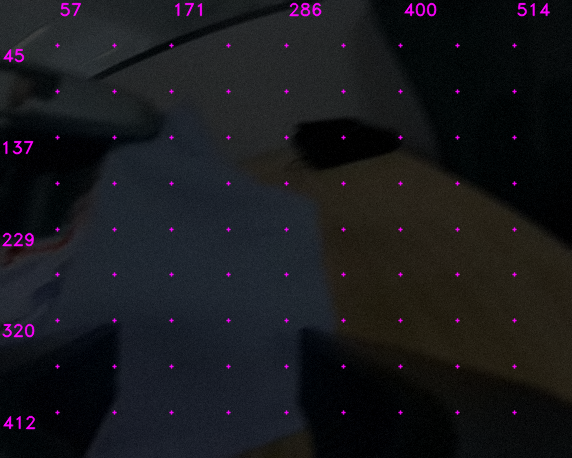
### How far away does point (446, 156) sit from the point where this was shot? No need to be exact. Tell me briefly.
By my estimate, point (446, 156) is 36 centimetres from the camera.

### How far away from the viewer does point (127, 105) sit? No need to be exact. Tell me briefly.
Point (127, 105) has a depth from the camera of 11 centimetres.

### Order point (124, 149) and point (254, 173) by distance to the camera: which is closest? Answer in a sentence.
In the comparison between point (124, 149) and point (254, 173), the closer to the camera is point (124, 149).

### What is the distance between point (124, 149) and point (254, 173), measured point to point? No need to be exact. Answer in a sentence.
The actual distance between point (124, 149) and point (254, 173) is close to 29 centimetres.

